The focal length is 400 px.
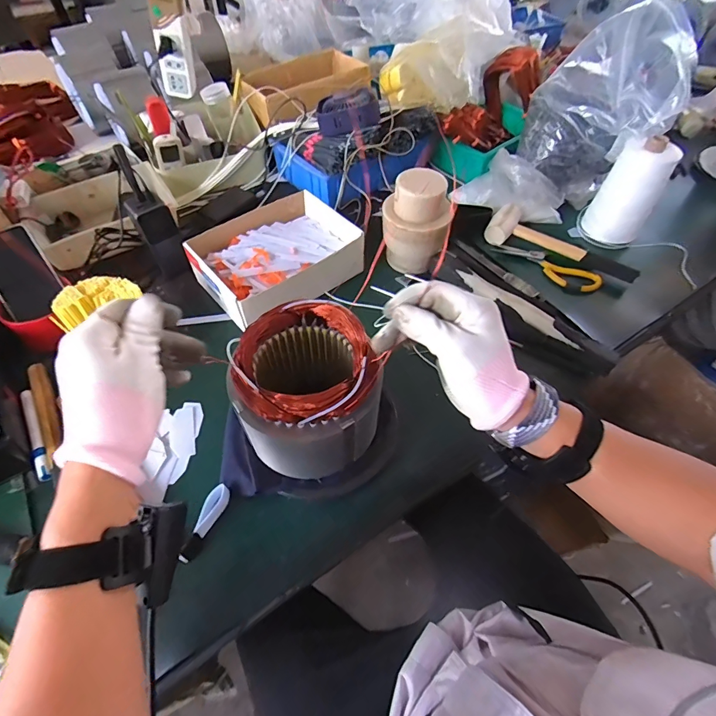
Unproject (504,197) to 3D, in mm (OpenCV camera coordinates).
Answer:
(297, -326, 807)

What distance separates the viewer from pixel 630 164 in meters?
0.69

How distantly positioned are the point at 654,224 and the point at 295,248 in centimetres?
99.4

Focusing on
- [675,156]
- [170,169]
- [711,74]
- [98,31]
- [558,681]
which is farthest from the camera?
[711,74]

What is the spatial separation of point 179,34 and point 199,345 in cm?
73.0

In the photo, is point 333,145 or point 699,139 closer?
point 333,145

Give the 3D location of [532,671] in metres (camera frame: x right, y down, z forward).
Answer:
(0.140, 0.251, 0.319)

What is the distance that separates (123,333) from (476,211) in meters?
0.67

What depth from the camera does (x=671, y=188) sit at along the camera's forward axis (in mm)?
992

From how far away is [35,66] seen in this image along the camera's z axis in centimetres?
124.3

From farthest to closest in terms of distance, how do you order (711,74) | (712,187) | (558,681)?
(711,74), (712,187), (558,681)

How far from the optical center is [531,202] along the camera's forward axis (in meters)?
0.78

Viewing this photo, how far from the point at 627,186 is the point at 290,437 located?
29.39 inches

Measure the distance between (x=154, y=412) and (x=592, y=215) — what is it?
83.3 cm

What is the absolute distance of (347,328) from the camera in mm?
408

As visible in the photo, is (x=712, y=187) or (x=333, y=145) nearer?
(x=333, y=145)

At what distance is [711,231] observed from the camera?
1.00 m

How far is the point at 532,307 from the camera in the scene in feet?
2.03

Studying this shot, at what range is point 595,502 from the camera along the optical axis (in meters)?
0.37

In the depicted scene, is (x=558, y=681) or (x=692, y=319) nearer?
(x=558, y=681)

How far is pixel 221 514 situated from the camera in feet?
1.50

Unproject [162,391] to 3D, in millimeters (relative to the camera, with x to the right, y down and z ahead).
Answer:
(-144, 25, 292)

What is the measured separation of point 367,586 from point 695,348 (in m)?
1.07
